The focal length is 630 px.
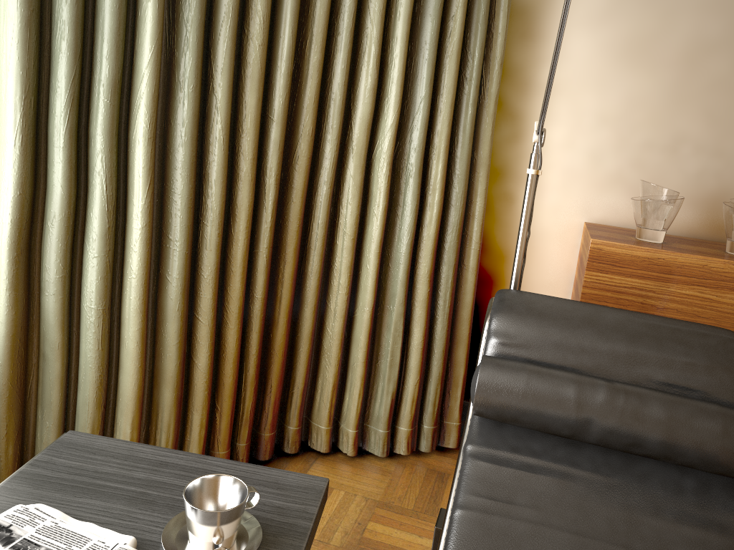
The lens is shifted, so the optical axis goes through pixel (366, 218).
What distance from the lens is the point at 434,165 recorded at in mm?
2126

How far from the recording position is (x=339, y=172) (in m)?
2.07

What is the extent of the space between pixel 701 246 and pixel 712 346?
0.77 m

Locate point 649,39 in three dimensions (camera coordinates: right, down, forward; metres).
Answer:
(1.00, -0.63, 2.23)

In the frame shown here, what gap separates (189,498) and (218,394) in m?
0.98

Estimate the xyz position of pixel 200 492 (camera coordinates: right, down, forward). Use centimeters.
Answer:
(-26, 43, 99)

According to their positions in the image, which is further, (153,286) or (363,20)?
(363,20)

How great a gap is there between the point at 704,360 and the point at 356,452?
4.09ft

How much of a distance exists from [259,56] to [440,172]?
72 cm

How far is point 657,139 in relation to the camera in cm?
226

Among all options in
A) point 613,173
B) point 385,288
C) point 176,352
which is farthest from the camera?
point 613,173

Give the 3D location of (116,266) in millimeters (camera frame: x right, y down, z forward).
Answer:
(-686, 132, 1735)

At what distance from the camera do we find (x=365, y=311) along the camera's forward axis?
2123 millimetres

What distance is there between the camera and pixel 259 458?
2.10m

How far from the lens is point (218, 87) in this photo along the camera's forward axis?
1.72 m

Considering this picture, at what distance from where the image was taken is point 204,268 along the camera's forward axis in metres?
1.80

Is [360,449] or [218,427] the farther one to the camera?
[360,449]

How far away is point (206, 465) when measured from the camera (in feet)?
3.81

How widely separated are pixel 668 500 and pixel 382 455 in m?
1.14

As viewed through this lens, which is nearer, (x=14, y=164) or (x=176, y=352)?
(x=14, y=164)

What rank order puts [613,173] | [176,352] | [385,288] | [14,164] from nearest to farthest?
[14,164] → [176,352] → [385,288] → [613,173]

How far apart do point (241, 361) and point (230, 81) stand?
87 cm

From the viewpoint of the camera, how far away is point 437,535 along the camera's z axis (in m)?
1.35
